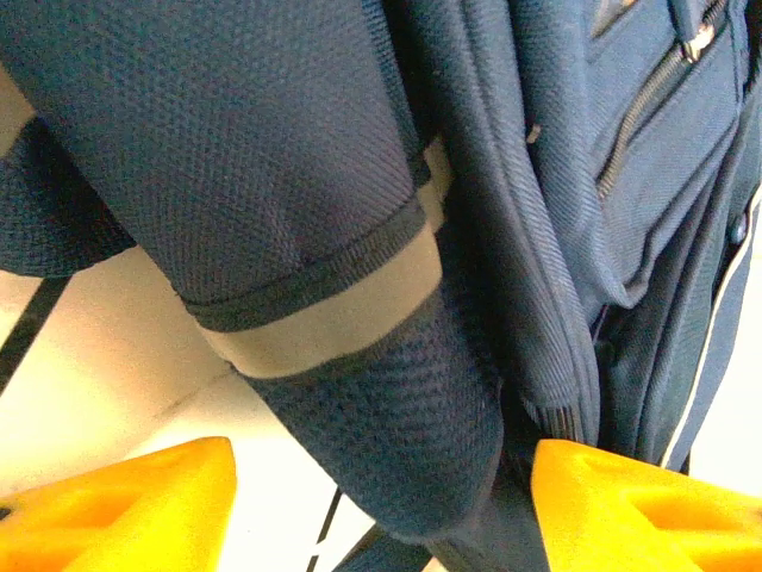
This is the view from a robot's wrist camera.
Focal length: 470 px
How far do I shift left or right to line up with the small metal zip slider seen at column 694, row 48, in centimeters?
9 centimeters right
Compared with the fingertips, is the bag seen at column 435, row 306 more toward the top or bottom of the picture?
top
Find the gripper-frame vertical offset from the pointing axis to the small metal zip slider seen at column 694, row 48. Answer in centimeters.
7 centimeters up
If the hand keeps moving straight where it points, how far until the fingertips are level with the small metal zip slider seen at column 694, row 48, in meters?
approximately 0.08 meters
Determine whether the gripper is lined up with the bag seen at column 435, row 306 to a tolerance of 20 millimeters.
no
